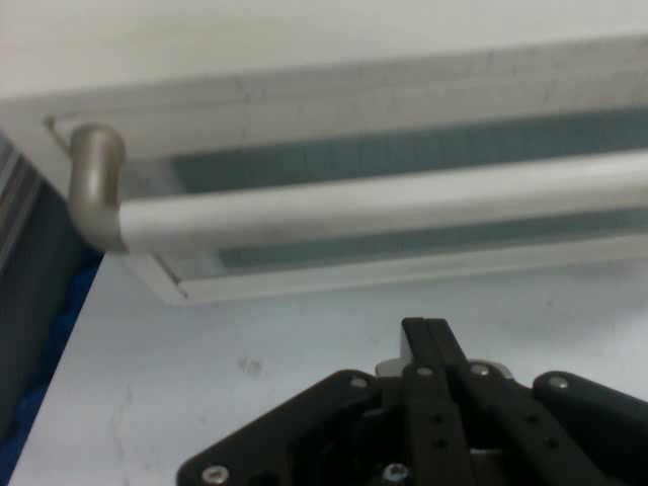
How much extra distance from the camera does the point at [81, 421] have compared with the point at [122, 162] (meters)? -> Roughly 0.238m.
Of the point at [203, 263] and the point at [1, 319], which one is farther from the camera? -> I think the point at [1, 319].
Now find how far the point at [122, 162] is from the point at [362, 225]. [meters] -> My estimate is 0.104m.
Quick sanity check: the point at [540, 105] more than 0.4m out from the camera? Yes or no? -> No
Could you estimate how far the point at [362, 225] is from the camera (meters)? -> The depth is 0.237m.
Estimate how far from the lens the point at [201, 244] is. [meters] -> Estimated at 0.235m.
